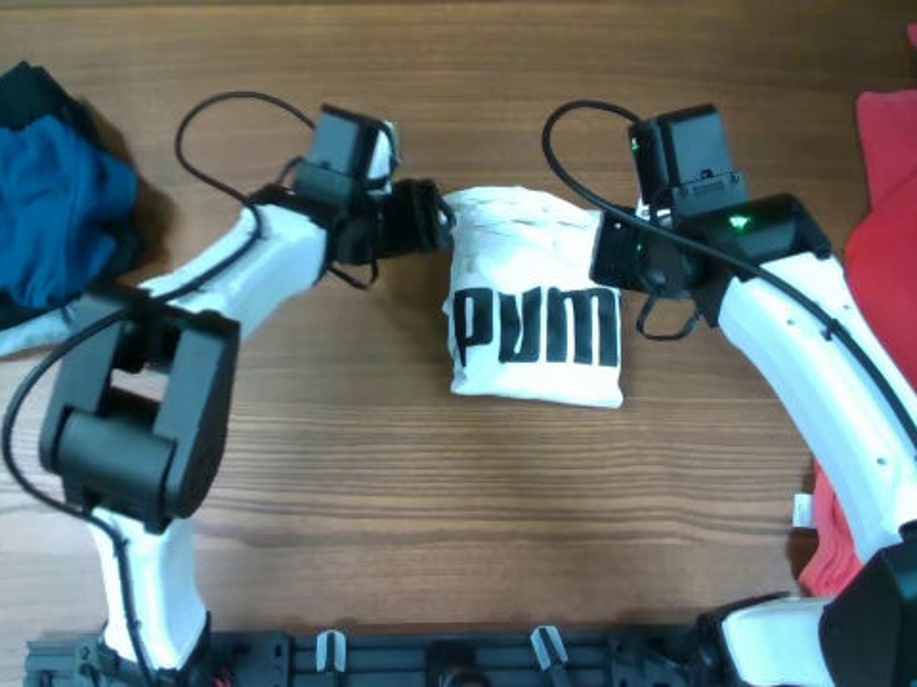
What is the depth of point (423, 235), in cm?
82.3
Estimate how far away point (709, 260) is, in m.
0.542
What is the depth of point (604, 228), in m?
0.716
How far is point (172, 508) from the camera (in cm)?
50.2
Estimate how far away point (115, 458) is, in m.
0.500
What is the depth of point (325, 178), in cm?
73.0
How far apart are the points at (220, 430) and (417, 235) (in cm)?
35.5
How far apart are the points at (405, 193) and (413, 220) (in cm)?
2.7
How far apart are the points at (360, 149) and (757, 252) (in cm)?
35.1
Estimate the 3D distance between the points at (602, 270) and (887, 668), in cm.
37.3
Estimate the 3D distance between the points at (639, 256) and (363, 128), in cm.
25.2
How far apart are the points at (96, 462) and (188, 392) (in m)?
0.070
